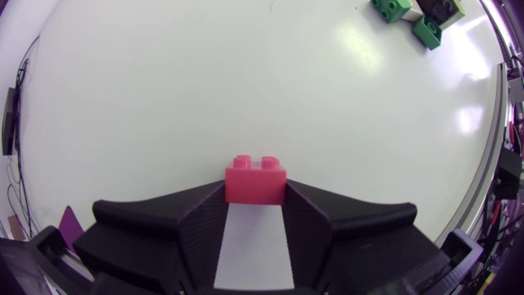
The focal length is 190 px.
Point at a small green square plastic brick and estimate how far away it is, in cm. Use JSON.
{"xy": [391, 15], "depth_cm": 11.2}
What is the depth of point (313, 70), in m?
0.13
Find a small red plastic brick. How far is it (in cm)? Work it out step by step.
Location: (255, 179)
Endpoints: (225, 178), (285, 181)
Size in the image = √((285 − 225)² + (181 − 178)²) = 60 px
Actual size ≈ 3.3 cm
Depth = focal length × actual size ÷ size in the image = 190 × 3.3 ÷ 60 = 10.4 cm
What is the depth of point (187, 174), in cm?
13.4
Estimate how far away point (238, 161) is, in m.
0.10
